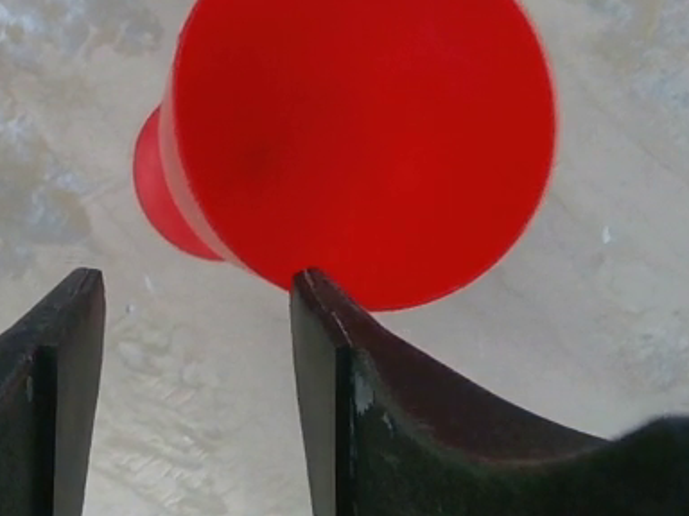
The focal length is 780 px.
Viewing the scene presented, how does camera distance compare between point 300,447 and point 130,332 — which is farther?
point 300,447

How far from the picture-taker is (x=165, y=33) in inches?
12.06

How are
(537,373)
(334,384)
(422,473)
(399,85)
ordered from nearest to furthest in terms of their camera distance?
(422,473), (334,384), (399,85), (537,373)

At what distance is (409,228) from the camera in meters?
0.175

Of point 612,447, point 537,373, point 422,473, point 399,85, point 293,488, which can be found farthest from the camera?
point 537,373

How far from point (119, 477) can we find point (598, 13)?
29.3cm

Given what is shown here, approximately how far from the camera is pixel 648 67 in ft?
1.252

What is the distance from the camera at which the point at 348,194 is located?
17.5 cm

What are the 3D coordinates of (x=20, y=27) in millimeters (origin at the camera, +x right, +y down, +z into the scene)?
(-128, -91, 287)

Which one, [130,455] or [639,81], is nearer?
[130,455]

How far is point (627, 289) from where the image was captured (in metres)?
0.384

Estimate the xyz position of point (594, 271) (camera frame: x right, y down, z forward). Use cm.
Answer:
(11.0, 0.5, 37.8)

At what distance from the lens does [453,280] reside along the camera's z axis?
0.171 meters

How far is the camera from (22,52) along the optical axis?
0.944ft

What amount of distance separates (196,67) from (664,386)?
31.2cm

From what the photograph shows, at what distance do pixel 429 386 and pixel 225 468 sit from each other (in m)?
0.251

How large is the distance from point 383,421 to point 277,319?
25.2 cm

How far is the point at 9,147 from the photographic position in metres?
0.289

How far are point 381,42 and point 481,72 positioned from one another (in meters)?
0.023

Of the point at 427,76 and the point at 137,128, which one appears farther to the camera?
the point at 137,128

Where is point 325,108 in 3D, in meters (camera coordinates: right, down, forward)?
(-0.005, -0.033, 0.173)

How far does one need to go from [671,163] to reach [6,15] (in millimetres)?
304

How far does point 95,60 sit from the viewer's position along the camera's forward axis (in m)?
0.298
